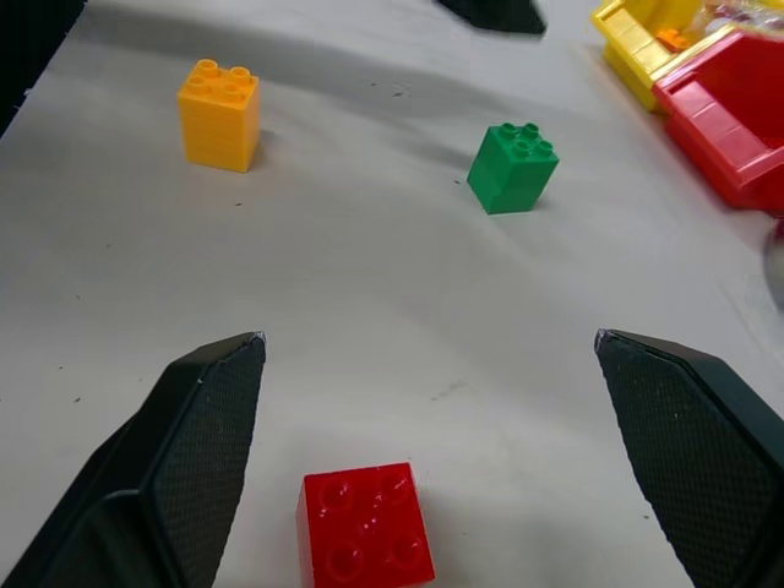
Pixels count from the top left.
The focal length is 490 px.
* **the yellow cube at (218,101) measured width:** 37 mm
